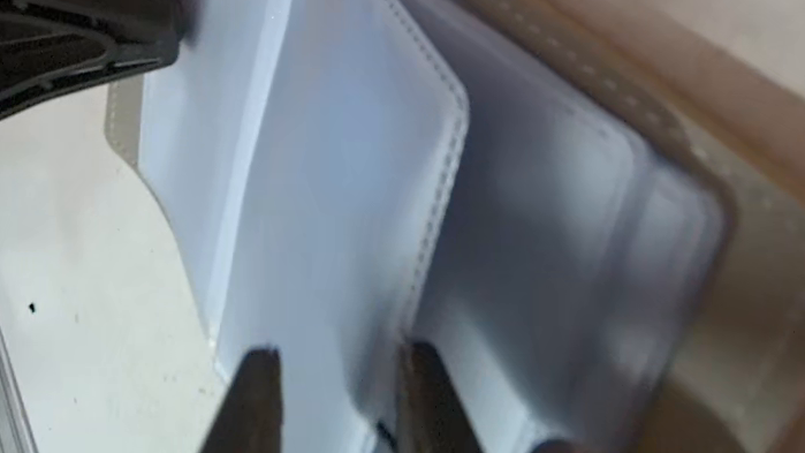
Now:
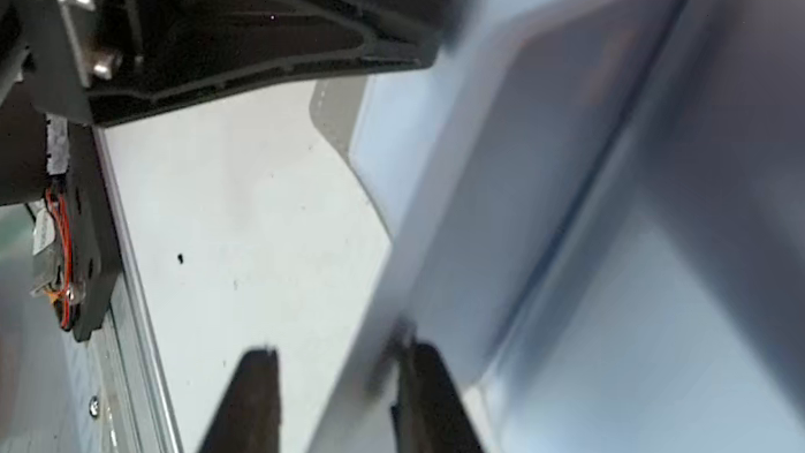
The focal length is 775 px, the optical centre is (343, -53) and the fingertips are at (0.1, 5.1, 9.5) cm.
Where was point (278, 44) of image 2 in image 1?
[35, 64]
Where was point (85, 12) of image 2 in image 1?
out of view
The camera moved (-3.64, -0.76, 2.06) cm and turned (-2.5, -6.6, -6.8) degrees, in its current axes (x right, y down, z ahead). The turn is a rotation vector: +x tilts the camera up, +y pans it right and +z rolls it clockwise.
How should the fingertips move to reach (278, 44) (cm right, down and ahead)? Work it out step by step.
Same point in image 1: (35, 64)
Lens distortion: small
Corrected for the turn = (35, 64) rotated by (2.5, 6.6, 6.8) degrees = (126, -5)
Parallax in x = 126 - 278 = -152 px
Pixels from centre = 126 - 343 = -217 px
Depth = (focal length · move right - pixels from centre · move ahead) / parallax = (775 · (-3.64) - (-217) · 2.06) / (-152) = (-2821 - (-447.02)) / (-152) = -2373.98 / (-152) = 15.6 cm
Right of the camera ≈ -1.3 cm
Down from the camera ≈ 1.8 cm
From the fingertips = (right, down, depth) - fingertips = (-1.3, 1.8, 15.6) - (0.1, 5.1, 9.5) = (-1.4, -3.3, 6.1) cm
Between the fingers? no
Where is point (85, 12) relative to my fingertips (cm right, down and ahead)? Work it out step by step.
Same point in image 1: out of view, so can't triangulate
Depth ≈ 15.3 cm
Right of the camera = (x - centre x) · depth / focal length = (85 - 343) · 15.3 / 775 = -5.1 cm
Down from the camera = (y - centre y) · depth / focal length = (12 - (-53)) · 15.3 / 775 = 1.3 cm
From the fingertips = (right, down, depth) - fingertips = (-5.1, 1.3, 15.3) - (0.1, 5.1, 9.5) = (-5.2, -3.8, 5.8) cm
Between the fingers? no
